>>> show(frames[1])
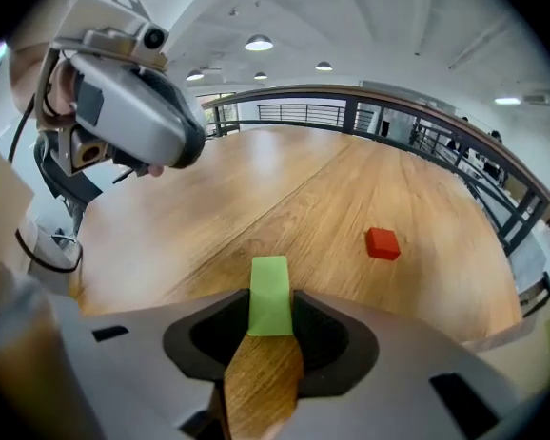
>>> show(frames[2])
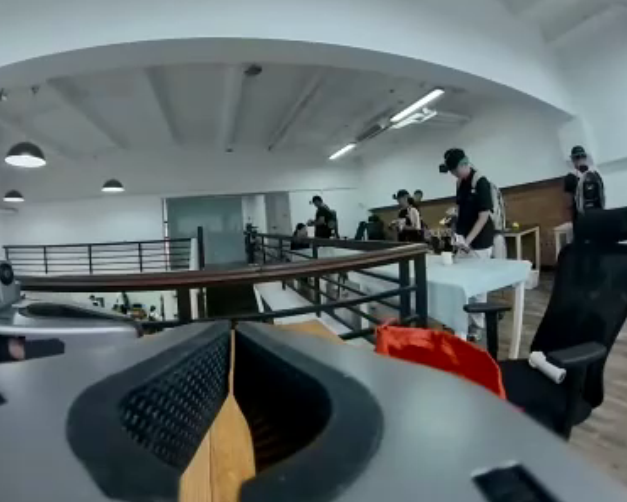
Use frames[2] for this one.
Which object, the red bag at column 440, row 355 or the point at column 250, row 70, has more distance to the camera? the point at column 250, row 70
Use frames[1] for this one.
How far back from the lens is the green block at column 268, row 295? 10.5cm
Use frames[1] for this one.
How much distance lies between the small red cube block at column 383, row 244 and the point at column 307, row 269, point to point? 8.3cm
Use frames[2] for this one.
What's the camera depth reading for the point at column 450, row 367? 37.2cm
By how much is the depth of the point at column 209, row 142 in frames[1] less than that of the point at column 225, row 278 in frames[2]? 56.5cm
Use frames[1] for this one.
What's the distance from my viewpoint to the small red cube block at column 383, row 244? 12.7cm
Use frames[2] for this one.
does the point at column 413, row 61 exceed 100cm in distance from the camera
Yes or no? yes
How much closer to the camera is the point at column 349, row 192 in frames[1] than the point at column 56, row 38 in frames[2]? 34.7cm
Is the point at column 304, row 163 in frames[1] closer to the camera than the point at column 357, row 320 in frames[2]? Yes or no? yes
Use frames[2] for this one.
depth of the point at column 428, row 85 400.5cm
